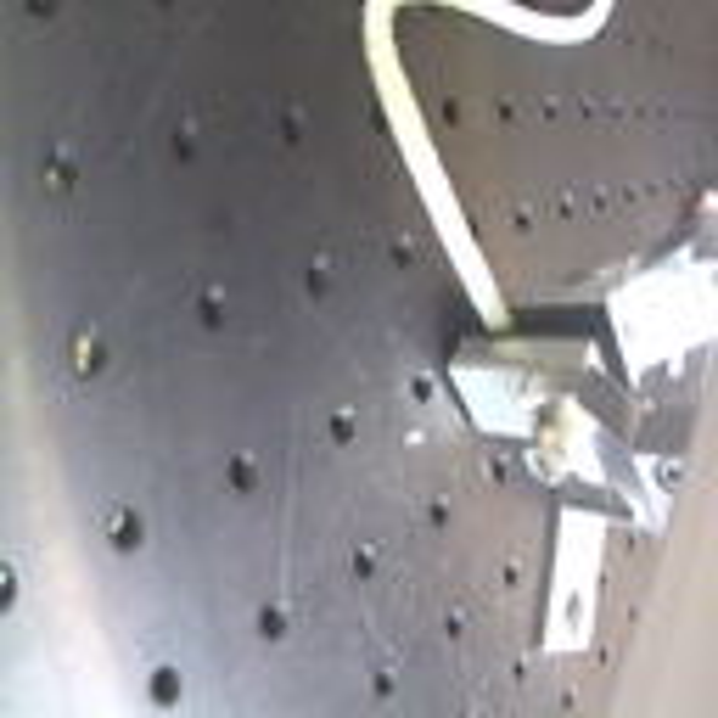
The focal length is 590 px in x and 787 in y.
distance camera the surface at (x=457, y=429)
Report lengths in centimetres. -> Looks like 14.8 centimetres.
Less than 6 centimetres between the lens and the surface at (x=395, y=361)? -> Nope
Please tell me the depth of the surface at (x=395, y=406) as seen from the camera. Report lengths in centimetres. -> It's 13.5 centimetres away.
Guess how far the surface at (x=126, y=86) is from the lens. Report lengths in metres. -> Close to 0.098 metres.
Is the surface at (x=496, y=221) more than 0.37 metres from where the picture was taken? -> Nope
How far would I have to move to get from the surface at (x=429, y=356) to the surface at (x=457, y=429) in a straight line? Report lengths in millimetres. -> About 17 millimetres apart.
